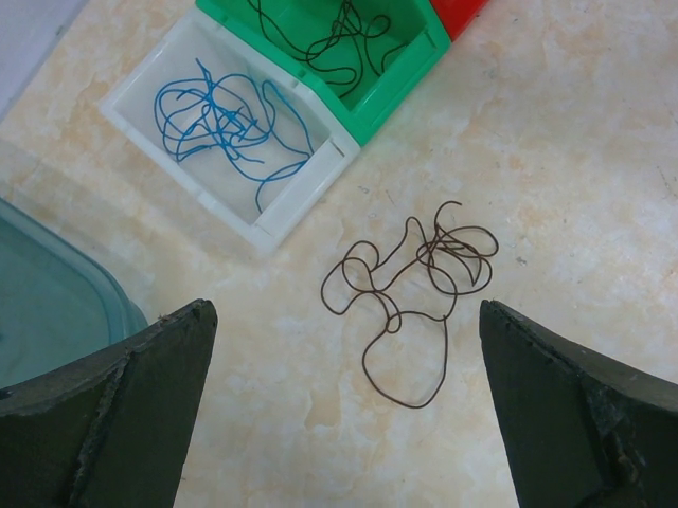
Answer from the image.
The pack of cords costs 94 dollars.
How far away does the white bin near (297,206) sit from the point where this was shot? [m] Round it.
~0.38 m.

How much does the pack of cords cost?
94 dollars

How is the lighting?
The scene is evenly and brightly lit, with soft shadows.

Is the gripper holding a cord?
No, there is nothing between the gripper's fingers.

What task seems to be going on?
Sorting cords into bins by colour

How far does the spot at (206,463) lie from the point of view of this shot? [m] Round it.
~0.38 m.

